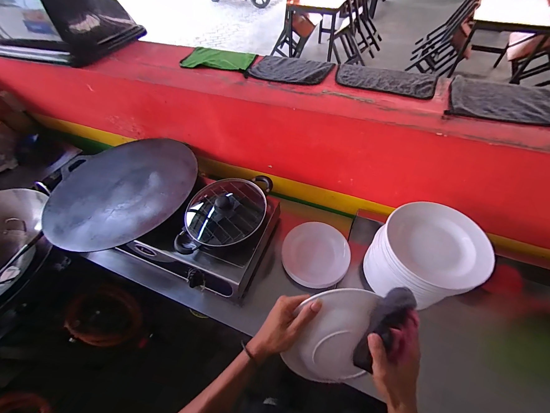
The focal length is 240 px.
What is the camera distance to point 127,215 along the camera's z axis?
799 millimetres

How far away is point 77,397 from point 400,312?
1.530 metres

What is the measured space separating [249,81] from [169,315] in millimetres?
1262

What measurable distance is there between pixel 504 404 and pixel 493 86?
1134 mm

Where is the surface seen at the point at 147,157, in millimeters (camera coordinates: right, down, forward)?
(-547, -211, 1010)

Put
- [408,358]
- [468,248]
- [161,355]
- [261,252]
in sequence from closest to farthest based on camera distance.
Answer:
[408,358] → [468,248] → [261,252] → [161,355]

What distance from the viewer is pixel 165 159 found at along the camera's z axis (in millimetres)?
977

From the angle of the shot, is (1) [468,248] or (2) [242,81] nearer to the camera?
(1) [468,248]

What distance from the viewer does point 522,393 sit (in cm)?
86.1

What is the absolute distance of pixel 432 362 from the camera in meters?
1.081

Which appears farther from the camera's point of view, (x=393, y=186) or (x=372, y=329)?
(x=393, y=186)

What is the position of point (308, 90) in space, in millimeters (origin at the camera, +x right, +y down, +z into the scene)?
(101, -345, 699)

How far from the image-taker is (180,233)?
2.322 ft

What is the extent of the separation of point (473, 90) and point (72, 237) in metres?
1.251

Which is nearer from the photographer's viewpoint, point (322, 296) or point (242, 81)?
point (322, 296)

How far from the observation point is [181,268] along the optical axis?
79.4 cm

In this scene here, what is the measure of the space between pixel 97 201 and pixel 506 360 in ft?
5.412

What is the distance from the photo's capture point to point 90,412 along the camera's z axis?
3.713 ft

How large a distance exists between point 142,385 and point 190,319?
37.3cm

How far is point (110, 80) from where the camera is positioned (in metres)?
1.042

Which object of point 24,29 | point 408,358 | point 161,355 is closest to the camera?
point 408,358

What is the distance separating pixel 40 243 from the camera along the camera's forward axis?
947mm

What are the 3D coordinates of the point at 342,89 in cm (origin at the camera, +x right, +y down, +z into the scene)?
(19.7, -33.9, 68.3)
